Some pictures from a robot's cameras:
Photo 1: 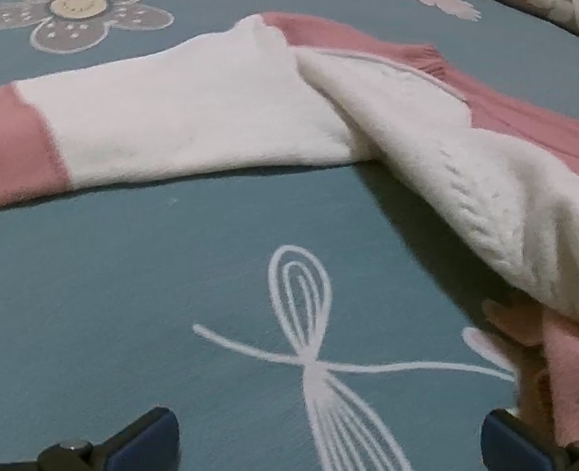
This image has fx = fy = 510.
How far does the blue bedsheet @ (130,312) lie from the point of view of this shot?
18.9cm, roughly.
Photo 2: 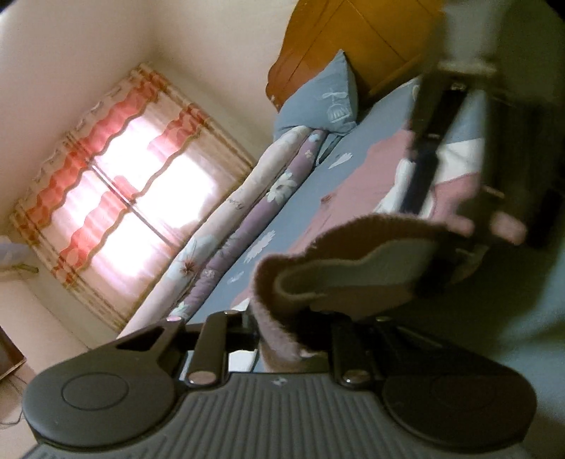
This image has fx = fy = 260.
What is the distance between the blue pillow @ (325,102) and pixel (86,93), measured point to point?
It's about 243.9cm.
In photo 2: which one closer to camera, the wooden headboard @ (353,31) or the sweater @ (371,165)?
Closer: the sweater
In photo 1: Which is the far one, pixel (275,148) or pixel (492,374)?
Farther: pixel (275,148)
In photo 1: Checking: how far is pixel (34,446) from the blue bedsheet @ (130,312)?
My estimate is 6.4cm.
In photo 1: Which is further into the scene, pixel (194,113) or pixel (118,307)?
I think pixel (194,113).
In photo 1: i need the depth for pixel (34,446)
Its depth is about 14.4cm.
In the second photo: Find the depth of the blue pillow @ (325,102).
About 109.8cm from the camera.
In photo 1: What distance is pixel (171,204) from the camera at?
Somewhere near 23.5cm.
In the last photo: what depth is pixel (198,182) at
The camera is 246.6cm from pixel (198,182).
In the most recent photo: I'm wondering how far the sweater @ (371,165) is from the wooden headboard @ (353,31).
Close to 84.1cm.
